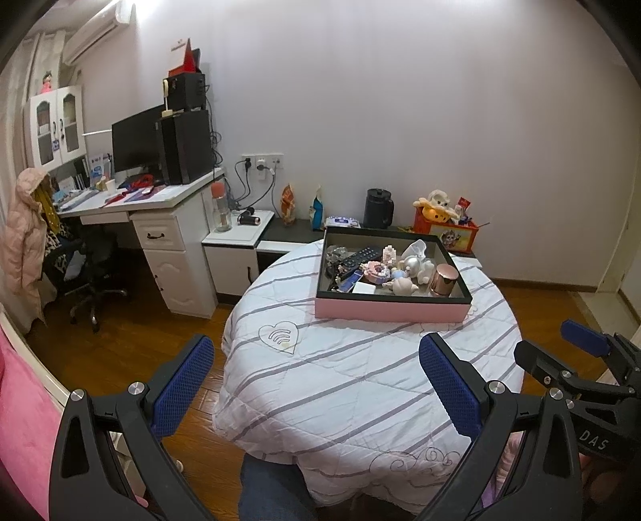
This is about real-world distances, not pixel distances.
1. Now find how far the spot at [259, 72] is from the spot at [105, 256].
~144.1 centimeters
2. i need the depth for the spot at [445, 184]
~123.0 centimeters
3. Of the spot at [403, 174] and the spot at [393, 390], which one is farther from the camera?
the spot at [403, 174]
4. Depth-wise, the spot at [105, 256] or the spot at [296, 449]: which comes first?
the spot at [296, 449]
